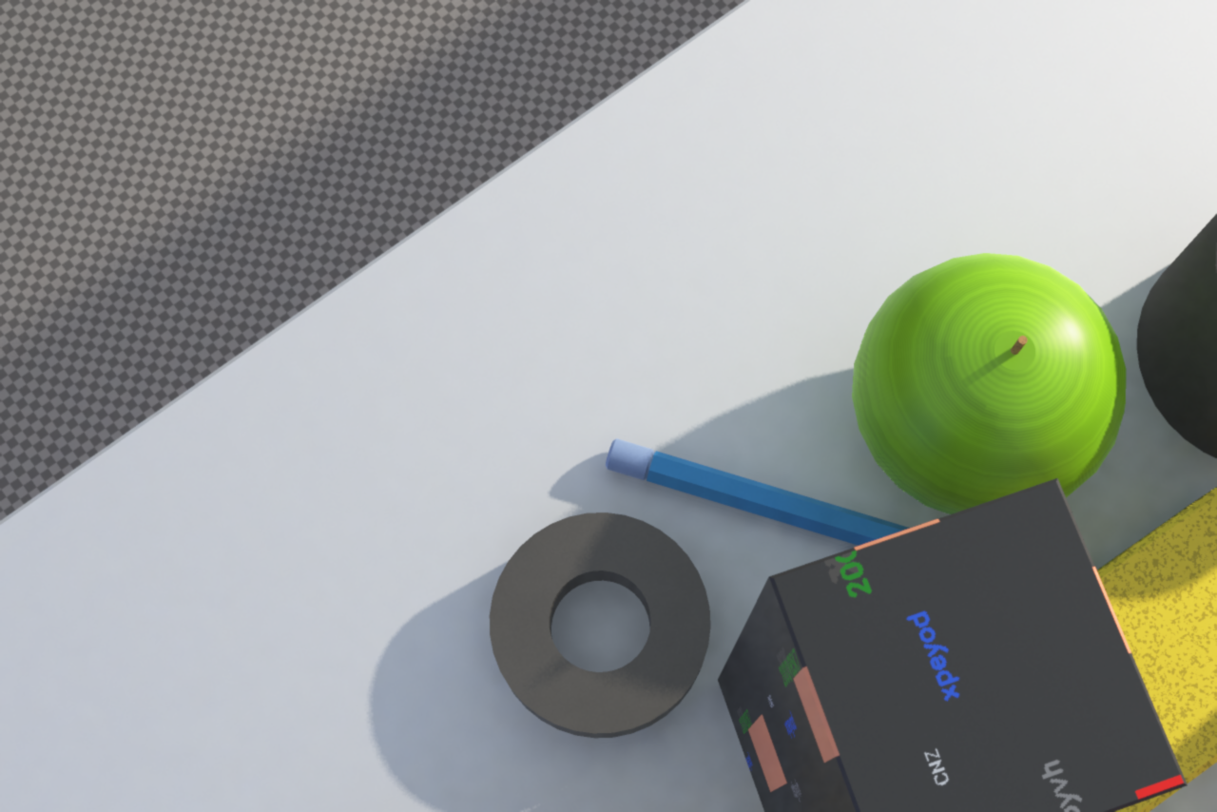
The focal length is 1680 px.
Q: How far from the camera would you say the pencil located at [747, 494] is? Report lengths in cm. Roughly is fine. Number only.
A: 55
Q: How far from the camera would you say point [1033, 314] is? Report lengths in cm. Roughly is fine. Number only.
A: 49
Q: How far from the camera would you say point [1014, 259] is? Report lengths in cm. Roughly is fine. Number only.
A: 51
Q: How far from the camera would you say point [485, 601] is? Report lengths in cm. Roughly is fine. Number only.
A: 55
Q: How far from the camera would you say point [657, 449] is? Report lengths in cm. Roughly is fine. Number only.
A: 56
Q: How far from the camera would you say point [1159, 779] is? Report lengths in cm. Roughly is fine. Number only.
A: 34
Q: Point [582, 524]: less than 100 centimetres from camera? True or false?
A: True.
